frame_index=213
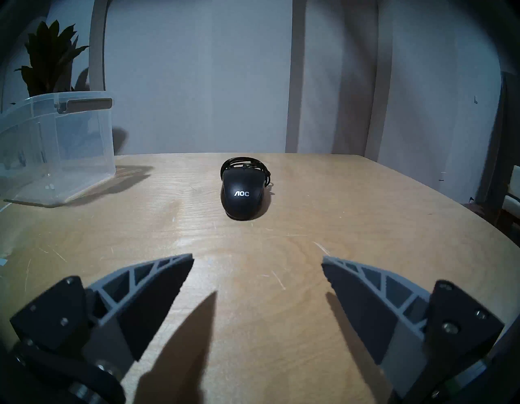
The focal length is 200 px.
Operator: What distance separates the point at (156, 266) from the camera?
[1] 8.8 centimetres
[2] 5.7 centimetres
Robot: 1
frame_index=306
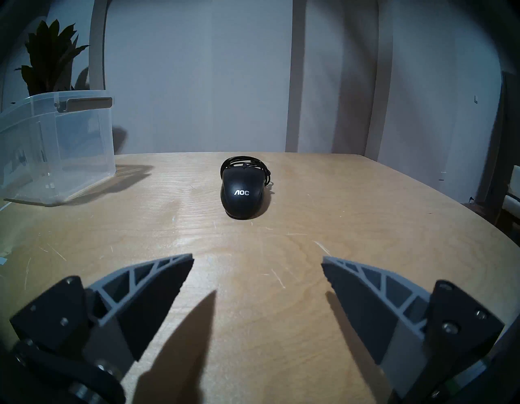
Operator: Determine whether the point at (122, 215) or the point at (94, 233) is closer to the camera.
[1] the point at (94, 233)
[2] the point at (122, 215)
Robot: 1
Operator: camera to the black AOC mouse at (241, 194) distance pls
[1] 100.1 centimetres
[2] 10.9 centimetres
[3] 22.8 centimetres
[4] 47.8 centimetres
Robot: 3
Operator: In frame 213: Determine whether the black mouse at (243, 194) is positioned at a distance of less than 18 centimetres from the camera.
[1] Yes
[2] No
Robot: 2
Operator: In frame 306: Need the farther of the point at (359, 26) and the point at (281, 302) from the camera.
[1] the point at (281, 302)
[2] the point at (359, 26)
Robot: 2
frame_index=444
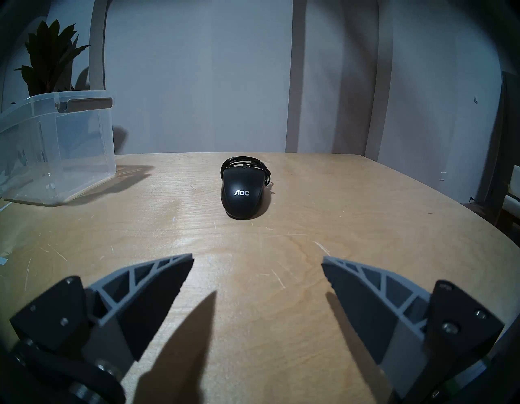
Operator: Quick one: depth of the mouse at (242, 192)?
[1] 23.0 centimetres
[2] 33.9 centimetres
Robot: 1
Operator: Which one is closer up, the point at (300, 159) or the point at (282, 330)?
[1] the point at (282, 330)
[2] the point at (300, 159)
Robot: 1
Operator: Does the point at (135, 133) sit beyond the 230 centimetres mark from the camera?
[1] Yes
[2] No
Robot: 2
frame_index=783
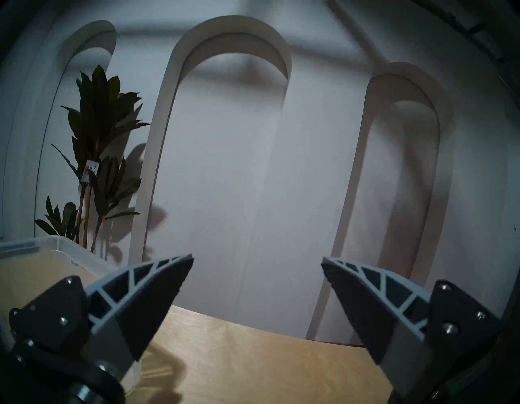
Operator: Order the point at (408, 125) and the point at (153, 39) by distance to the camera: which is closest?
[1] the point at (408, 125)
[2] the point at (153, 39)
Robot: 2
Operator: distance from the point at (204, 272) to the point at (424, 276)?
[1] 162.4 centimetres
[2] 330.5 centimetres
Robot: 1
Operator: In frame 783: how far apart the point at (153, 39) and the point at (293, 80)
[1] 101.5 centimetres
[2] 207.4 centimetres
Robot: 1
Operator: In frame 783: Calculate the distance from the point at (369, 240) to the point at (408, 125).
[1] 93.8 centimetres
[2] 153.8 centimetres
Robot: 1
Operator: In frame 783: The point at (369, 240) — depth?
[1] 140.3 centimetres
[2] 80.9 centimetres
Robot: 1
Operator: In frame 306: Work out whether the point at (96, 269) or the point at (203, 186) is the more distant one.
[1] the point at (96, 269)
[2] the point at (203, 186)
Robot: 2
